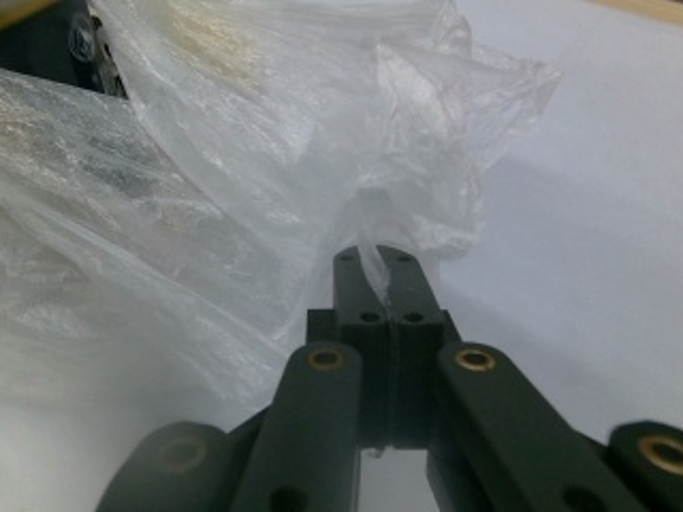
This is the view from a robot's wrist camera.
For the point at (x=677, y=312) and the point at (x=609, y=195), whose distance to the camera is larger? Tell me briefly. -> The point at (x=609, y=195) is the more distant one.
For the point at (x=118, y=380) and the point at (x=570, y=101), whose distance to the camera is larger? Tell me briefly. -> The point at (x=570, y=101) is the more distant one.
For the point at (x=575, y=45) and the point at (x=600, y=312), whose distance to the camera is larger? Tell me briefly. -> The point at (x=575, y=45) is the more distant one.
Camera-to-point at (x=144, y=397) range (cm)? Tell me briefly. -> Roughly 17.4 centimetres.
